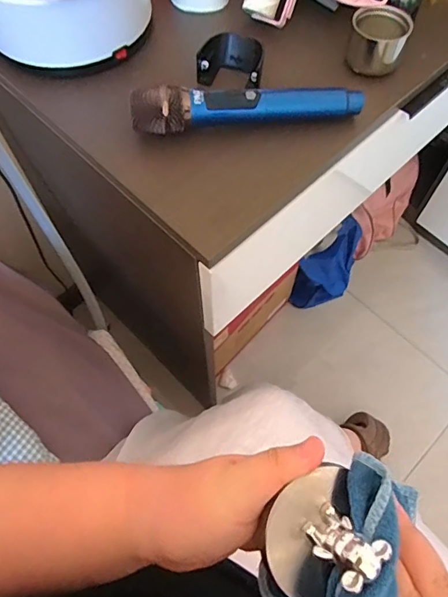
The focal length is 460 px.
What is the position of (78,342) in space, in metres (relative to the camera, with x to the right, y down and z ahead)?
(-0.223, 0.068, 0.702)

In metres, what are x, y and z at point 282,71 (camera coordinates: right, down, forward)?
(0.073, -0.284, 0.571)

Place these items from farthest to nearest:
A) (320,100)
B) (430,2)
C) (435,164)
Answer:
(435,164), (430,2), (320,100)

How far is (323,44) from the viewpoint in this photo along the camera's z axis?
1.897 ft

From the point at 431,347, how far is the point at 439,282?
0.209 meters

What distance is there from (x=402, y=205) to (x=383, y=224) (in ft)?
0.244

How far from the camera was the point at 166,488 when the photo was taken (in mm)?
230

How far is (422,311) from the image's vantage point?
51.00 inches

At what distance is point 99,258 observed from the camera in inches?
34.61

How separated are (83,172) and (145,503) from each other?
66.7 cm

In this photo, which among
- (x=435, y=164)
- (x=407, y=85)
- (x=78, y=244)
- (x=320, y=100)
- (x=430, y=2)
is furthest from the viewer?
(x=435, y=164)

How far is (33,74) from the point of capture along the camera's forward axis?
574mm

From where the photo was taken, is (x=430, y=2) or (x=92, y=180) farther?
(x=92, y=180)

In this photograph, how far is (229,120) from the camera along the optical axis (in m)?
0.492

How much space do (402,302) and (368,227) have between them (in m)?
0.243

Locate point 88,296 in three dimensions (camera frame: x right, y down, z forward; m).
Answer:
(-0.244, -0.004, 0.823)

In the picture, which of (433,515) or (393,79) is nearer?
(393,79)

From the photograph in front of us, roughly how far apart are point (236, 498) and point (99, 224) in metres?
0.707

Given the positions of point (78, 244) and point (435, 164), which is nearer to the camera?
point (78, 244)

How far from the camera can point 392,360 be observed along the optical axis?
48.76 inches

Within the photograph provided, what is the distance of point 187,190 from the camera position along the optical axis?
48.5cm

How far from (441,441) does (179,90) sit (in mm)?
1044

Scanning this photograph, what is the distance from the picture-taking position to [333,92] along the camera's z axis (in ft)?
1.620
